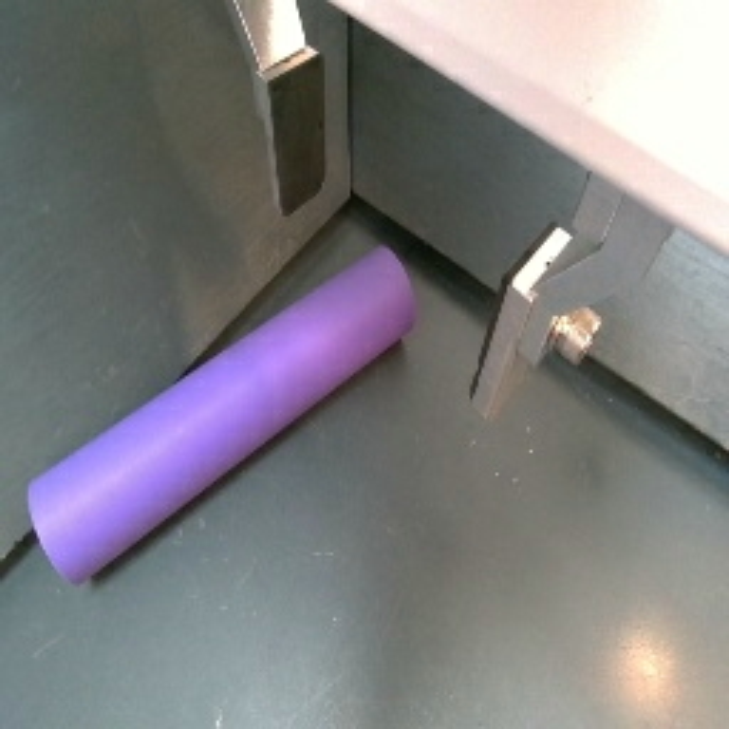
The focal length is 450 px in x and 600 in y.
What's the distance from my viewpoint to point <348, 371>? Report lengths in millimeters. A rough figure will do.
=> 187
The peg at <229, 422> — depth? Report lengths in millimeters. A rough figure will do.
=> 164
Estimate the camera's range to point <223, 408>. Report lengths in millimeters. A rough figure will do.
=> 164
